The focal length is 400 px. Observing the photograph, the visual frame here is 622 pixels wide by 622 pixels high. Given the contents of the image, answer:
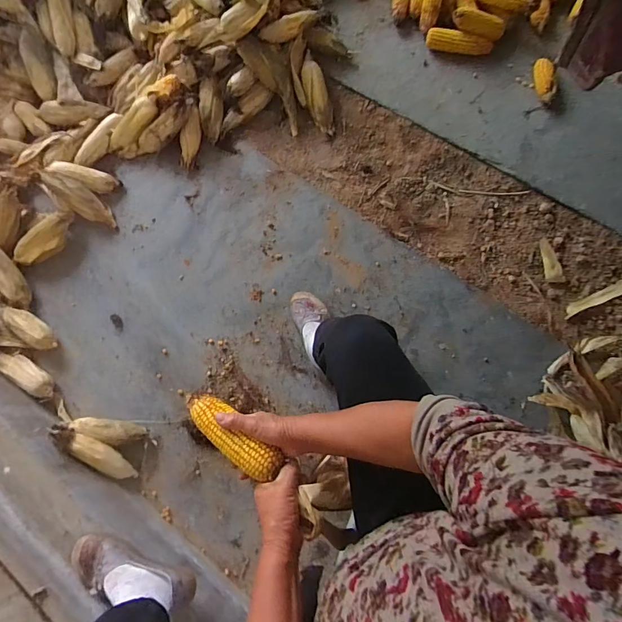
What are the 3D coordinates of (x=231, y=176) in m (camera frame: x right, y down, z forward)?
(-0.229, -0.385, 1.136)

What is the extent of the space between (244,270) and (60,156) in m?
0.64

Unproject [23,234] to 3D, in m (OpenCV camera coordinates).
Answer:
(-0.784, -0.208, 1.079)

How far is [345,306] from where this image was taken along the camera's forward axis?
1011mm

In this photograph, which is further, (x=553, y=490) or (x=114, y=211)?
(x=114, y=211)

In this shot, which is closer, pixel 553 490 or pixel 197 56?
pixel 553 490

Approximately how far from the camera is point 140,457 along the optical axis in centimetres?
96.1

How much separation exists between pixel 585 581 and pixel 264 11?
1.29 meters

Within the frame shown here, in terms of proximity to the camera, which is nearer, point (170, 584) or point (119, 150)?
point (170, 584)

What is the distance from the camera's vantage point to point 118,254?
1.11 meters

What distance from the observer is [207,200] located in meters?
1.12

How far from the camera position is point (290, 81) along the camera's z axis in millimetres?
1164

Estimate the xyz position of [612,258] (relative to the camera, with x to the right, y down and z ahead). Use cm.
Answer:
(77.8, -13.5, 102.4)

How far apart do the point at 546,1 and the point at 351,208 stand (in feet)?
2.81

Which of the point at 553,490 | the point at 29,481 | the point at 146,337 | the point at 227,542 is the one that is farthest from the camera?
the point at 146,337

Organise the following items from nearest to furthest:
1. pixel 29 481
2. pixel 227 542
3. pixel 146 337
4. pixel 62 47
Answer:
1. pixel 29 481
2. pixel 227 542
3. pixel 146 337
4. pixel 62 47

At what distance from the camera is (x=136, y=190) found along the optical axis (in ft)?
3.77

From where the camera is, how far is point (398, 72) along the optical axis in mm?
1187

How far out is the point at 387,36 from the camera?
47.88 inches

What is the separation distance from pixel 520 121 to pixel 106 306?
125.9cm

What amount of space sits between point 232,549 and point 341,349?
2.052ft

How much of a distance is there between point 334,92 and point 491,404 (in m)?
0.96

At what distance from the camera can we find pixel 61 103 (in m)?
1.16
